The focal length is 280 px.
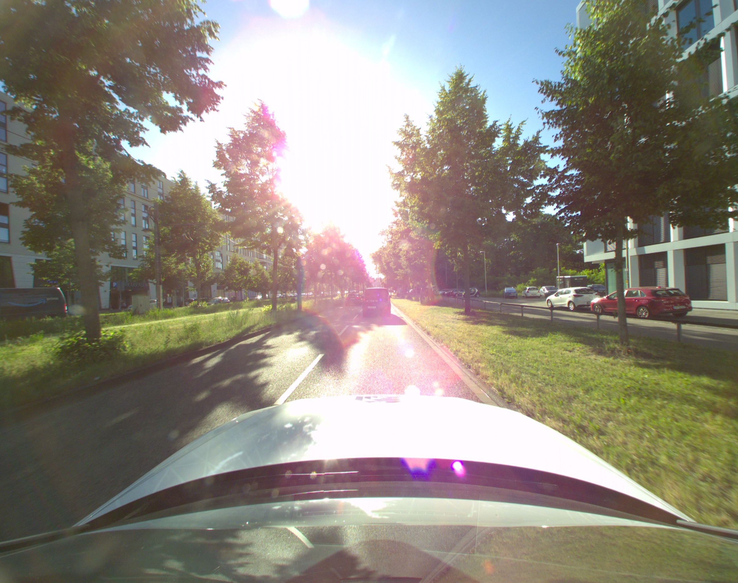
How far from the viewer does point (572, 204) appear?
626 centimetres

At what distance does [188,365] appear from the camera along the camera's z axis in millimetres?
6064

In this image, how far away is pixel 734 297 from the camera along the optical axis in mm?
13432

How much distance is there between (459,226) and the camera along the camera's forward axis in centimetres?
1311

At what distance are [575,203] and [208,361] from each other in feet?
29.8

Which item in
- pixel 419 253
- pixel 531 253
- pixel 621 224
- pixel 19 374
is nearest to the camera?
pixel 19 374

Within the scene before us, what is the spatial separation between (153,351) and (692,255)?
24792 millimetres

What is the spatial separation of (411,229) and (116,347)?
34.7 ft

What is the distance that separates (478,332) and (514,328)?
1.46m

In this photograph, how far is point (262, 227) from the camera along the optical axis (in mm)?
15781

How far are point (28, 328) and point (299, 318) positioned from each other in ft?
38.6

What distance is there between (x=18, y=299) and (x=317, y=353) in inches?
967

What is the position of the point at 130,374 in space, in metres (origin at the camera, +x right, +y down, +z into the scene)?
(-4.43, 1.52, 5.02)

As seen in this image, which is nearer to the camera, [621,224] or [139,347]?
[621,224]

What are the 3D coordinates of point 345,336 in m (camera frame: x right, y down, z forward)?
(-1.01, 1.61, 9.66)

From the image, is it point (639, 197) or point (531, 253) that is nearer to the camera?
point (639, 197)

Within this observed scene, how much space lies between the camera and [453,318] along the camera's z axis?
14123 mm

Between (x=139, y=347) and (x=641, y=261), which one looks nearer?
(x=139, y=347)

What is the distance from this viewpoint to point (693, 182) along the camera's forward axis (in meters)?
4.59

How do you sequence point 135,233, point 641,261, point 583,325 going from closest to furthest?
point 583,325, point 641,261, point 135,233

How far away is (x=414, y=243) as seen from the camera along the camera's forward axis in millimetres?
25728

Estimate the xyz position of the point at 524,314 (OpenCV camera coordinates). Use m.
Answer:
(9.22, 1.47, 16.90)

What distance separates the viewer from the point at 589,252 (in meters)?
22.5
